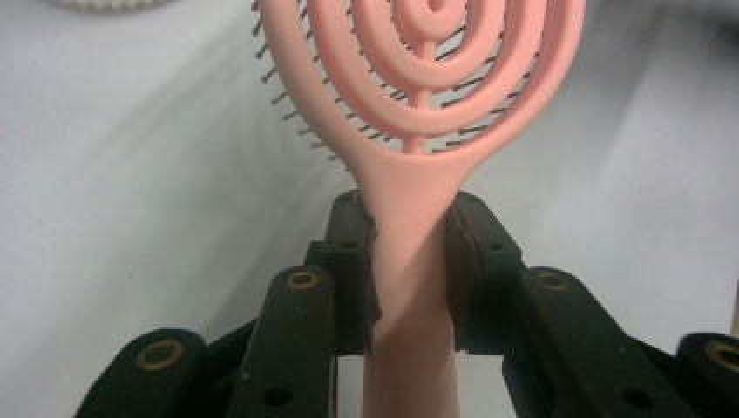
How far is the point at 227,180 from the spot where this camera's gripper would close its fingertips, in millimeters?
89

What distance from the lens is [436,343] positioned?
92 millimetres

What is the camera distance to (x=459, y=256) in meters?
0.085

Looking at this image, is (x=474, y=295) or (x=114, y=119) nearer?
(x=474, y=295)

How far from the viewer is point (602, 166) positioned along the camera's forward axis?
0.189 metres

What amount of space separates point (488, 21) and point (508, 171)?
0.108m

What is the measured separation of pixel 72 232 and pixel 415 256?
0.455ft

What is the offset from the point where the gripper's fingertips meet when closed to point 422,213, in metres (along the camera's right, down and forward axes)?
(0.002, -0.006, -0.022)

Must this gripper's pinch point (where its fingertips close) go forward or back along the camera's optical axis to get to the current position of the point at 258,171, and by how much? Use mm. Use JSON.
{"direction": "forward", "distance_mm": 53}

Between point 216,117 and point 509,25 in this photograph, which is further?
point 216,117

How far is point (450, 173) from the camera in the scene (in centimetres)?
8.9

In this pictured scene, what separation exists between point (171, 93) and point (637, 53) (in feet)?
0.845

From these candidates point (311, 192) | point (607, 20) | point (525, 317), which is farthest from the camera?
point (607, 20)

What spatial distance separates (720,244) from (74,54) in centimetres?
32.1

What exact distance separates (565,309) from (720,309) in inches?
6.58

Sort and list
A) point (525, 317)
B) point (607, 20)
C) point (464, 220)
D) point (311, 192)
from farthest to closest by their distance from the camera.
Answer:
point (607, 20) > point (311, 192) > point (464, 220) > point (525, 317)

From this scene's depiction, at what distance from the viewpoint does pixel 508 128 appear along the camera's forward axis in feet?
0.287

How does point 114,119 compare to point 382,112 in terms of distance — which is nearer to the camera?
point 382,112

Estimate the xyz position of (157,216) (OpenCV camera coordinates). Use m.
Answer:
(-0.085, 0.003, 0.153)

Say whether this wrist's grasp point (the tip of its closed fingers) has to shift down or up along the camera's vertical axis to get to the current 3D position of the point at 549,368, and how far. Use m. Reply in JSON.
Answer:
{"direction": "down", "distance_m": 0.017}

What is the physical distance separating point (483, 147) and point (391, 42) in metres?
0.031

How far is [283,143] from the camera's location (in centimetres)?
17.1

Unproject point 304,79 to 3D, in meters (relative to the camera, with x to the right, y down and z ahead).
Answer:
(-0.013, -0.026, 0.075)

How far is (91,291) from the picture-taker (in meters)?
0.140

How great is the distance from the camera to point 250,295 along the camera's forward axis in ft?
0.480

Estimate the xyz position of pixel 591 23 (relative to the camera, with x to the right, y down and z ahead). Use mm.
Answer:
(135, -112, 225)

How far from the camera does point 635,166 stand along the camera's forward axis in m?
0.192
